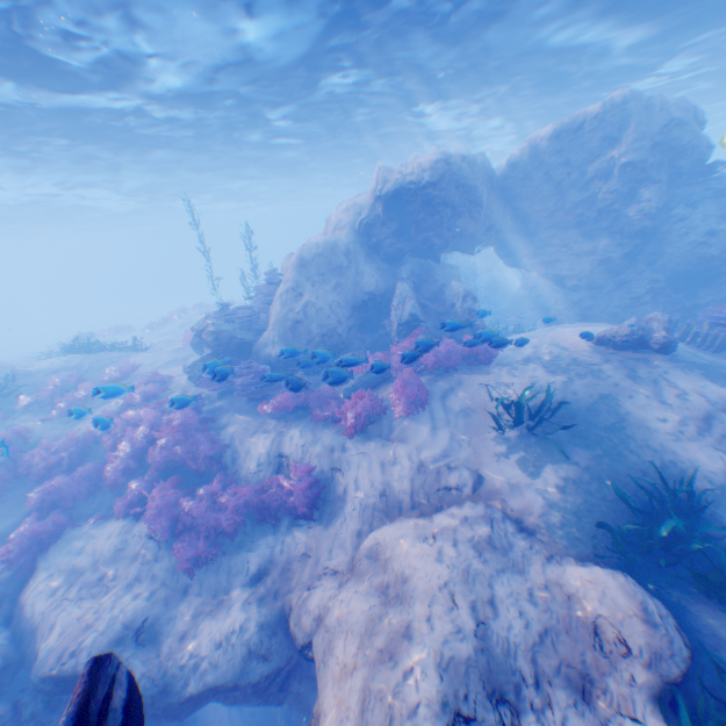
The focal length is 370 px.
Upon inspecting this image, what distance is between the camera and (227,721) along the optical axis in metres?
10.8

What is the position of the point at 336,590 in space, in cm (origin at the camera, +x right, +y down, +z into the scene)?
(-50, 425, 695)

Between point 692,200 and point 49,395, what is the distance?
26568 mm

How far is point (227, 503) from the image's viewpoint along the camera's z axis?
370 inches

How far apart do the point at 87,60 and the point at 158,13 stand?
3.73 meters

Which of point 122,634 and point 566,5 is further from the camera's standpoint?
point 566,5

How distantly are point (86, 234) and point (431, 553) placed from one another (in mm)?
73177

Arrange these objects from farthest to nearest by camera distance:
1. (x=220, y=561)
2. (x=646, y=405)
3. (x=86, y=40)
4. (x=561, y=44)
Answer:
1. (x=561, y=44)
2. (x=86, y=40)
3. (x=220, y=561)
4. (x=646, y=405)

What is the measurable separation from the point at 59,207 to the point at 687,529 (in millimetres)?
47787

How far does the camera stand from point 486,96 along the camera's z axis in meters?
20.8

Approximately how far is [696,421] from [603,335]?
11.2 feet

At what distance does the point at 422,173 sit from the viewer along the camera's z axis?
13.3 meters

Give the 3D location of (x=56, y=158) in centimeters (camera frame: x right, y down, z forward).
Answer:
(-1745, -1162, 2098)

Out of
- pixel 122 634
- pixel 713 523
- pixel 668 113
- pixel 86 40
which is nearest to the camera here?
pixel 713 523

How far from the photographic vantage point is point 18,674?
8562 mm

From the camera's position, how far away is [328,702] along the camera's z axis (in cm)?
495

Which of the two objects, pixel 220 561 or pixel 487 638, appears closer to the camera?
pixel 487 638

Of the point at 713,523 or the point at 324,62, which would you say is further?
the point at 324,62

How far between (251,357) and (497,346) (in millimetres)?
8731

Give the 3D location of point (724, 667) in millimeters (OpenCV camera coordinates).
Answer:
(4690, 3954, 4873)

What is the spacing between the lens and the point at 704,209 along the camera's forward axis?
14.5m

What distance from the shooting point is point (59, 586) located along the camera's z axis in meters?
8.78

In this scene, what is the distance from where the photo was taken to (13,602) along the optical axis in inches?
346
